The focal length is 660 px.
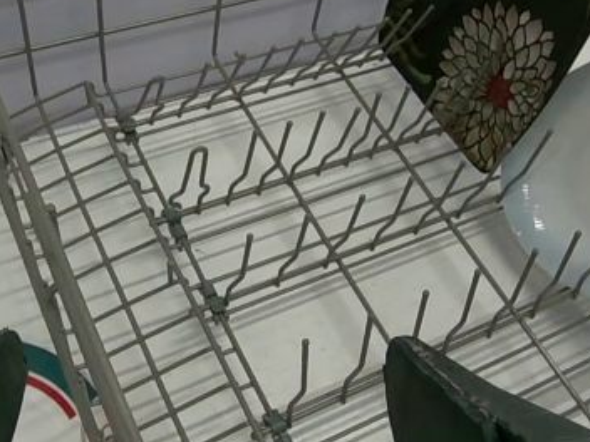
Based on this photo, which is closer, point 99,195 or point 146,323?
point 146,323

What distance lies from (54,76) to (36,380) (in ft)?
0.85

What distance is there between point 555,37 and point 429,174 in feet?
0.56

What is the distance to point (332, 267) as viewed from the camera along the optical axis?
564 millimetres

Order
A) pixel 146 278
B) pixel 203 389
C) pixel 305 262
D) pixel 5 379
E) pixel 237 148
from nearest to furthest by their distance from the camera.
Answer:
pixel 5 379, pixel 203 389, pixel 146 278, pixel 305 262, pixel 237 148

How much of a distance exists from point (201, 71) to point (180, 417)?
332mm

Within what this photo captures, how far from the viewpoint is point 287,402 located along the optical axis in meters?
0.49

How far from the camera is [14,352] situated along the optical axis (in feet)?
0.46

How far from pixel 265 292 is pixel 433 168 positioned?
0.685 feet

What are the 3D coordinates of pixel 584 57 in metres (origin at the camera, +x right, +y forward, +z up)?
(0.326, 0.797, 0.184)

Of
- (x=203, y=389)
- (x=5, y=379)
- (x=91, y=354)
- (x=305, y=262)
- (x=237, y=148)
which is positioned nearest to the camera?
(x=5, y=379)

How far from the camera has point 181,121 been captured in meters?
0.62

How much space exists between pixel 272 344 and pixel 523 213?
0.24 meters

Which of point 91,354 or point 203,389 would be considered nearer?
point 91,354

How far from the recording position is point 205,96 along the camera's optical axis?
64.3 cm

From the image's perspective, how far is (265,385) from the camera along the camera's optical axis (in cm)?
49.1

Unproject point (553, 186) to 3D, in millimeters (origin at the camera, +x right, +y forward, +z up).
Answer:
(208, 558, 27)

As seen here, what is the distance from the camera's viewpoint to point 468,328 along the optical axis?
54.8 centimetres

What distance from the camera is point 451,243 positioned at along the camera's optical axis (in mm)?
596

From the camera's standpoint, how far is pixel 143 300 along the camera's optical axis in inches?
19.95

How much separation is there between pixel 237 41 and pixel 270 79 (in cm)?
5.0

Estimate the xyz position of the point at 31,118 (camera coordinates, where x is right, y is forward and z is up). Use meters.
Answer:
(-0.231, 0.563, 0.091)
